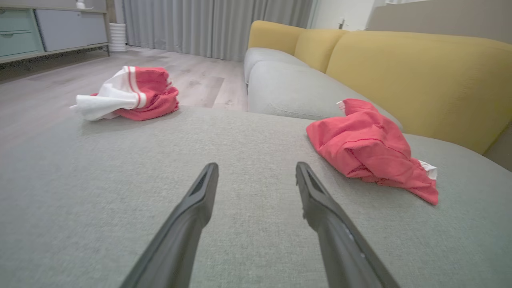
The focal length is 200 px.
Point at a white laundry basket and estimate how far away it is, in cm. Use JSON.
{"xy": [118, 28], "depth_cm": 248.2}
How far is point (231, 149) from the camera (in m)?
0.30
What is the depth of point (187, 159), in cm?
27.0
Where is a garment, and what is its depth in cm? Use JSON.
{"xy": [360, 141], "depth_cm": 24.4}
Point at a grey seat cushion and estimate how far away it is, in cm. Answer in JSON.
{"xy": [292, 91], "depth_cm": 77.1}
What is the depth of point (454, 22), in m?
0.89
